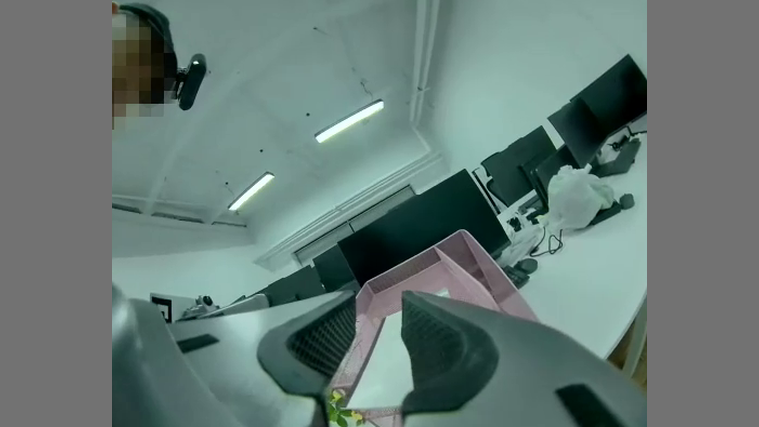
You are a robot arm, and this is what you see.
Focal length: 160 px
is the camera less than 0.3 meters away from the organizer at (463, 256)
Nope
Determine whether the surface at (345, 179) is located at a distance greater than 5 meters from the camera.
Nope
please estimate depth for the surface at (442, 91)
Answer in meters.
Around 2.17 meters
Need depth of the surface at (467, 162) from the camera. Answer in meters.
Around 2.75 meters
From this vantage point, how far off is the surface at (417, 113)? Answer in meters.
Around 2.77 meters
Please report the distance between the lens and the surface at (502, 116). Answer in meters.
Around 1.49 meters
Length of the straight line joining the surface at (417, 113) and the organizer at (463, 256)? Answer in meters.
Around 3.15 meters
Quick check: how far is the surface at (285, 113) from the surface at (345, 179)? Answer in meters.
Around 1.73 meters
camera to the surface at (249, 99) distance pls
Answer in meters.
Around 1.47 meters
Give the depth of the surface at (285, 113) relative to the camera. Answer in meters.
Around 1.98 meters
